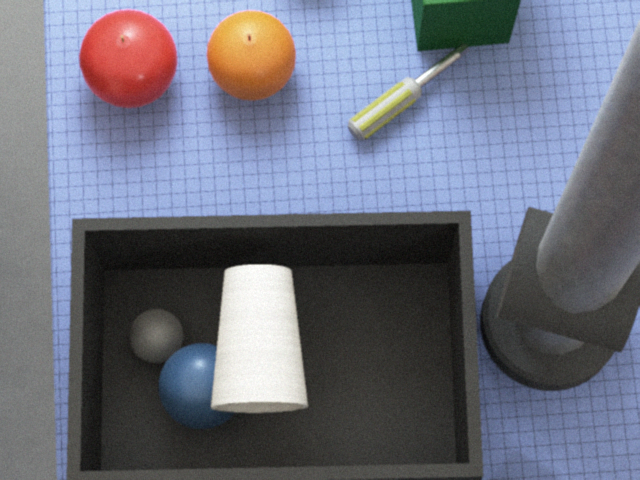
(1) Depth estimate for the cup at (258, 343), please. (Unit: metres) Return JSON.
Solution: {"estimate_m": 1.24}
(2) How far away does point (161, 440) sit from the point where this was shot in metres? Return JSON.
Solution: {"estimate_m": 1.33}
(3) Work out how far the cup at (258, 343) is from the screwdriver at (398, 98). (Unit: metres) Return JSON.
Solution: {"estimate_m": 0.27}
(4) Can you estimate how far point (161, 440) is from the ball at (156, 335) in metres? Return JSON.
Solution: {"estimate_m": 0.09}
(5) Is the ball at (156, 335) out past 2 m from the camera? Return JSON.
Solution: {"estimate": false}
